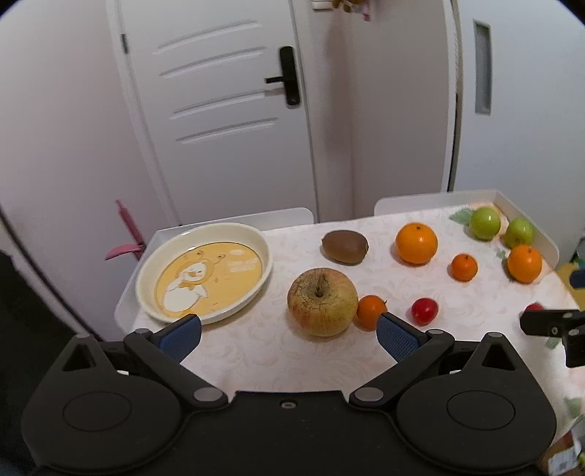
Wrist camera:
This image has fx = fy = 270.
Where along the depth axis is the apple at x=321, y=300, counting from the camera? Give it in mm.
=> Roughly 276mm
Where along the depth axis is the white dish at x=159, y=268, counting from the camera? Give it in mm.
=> Roughly 397mm
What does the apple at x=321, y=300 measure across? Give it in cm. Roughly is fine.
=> Roughly 8cm
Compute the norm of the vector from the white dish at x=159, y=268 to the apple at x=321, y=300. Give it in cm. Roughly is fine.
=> Roughly 27cm
